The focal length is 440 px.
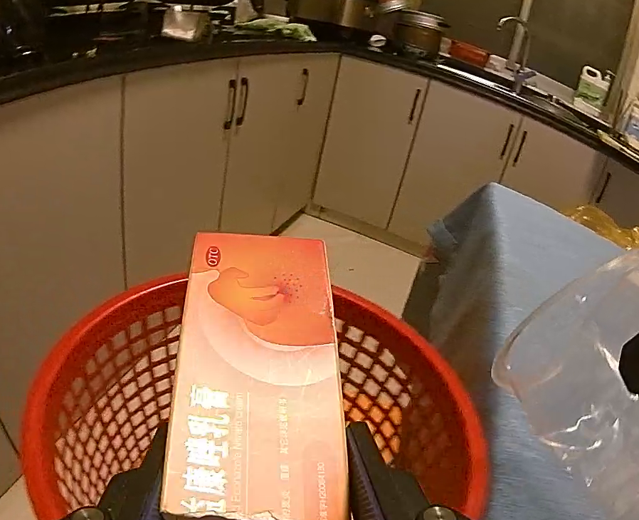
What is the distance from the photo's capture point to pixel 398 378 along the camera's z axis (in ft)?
0.771

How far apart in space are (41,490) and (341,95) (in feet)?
5.569

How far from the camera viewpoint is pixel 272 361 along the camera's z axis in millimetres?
115

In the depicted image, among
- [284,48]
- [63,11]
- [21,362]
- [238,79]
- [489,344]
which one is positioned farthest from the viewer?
[284,48]

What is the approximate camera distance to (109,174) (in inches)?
27.42

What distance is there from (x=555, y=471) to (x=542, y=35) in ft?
7.176

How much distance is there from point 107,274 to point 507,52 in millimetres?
1998

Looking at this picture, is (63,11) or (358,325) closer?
(358,325)

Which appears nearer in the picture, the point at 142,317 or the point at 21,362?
the point at 142,317

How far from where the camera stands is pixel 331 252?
1.700m

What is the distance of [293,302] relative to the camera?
0.133m

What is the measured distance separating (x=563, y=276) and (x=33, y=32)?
0.727 metres

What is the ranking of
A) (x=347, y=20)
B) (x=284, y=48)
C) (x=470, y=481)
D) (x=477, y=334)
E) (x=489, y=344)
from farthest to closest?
(x=347, y=20) → (x=284, y=48) → (x=477, y=334) → (x=489, y=344) → (x=470, y=481)

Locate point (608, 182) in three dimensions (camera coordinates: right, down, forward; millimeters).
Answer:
(1088, -323, 1362)

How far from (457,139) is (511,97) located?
10.77 inches

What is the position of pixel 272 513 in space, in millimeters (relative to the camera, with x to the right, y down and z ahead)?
(-9, 56, 85)

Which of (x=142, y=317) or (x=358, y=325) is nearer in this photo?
(x=142, y=317)

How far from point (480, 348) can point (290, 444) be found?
8.32 inches

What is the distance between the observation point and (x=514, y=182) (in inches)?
60.14

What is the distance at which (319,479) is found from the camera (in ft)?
0.307

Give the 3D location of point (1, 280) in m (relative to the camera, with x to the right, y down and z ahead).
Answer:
(-0.470, 0.016, 0.527)

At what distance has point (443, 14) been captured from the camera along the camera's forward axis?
1.854 m

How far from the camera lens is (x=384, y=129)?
5.382ft
